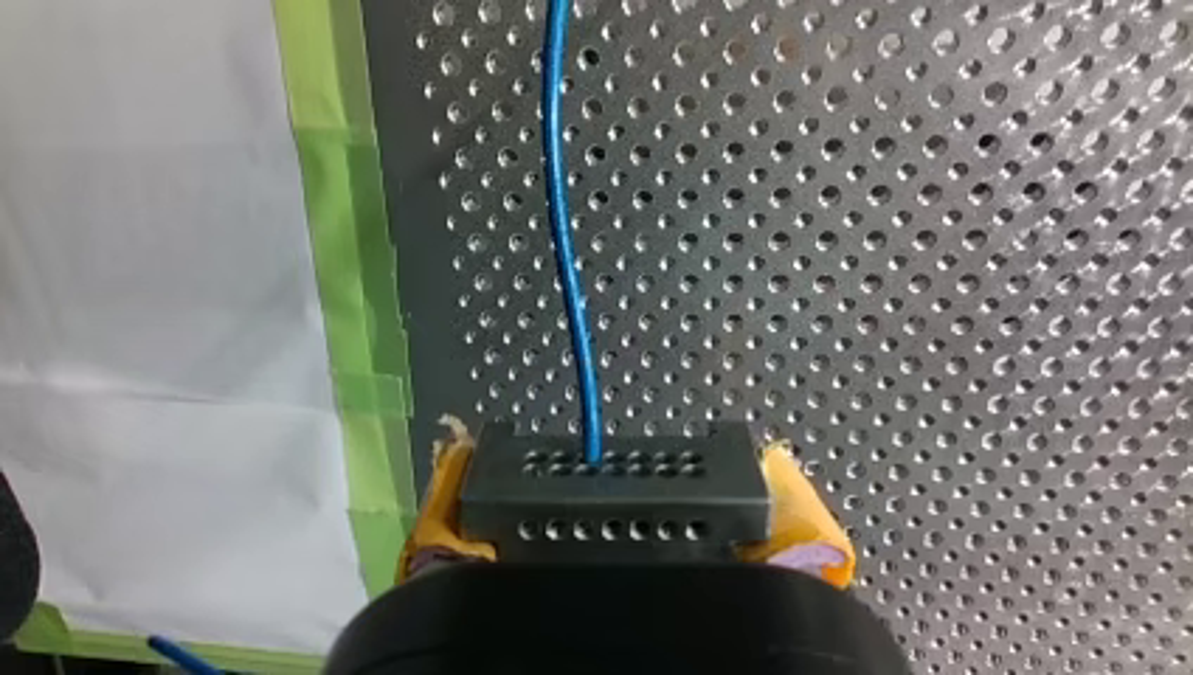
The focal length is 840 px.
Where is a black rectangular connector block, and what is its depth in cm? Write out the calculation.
Location: (668, 502)
Opposite edges: (462, 495), (766, 491)
Span in pixels = √((766 − 462)² + (495 − 491)²) = 304 px
Actual span ≈ 4.0 cm
Depth = focal length × actual span / span in pixels = 840 × 4.0 / 304 = 11.1 cm
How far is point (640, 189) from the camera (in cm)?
37.5
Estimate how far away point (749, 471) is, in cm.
11.5
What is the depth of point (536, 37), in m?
0.352
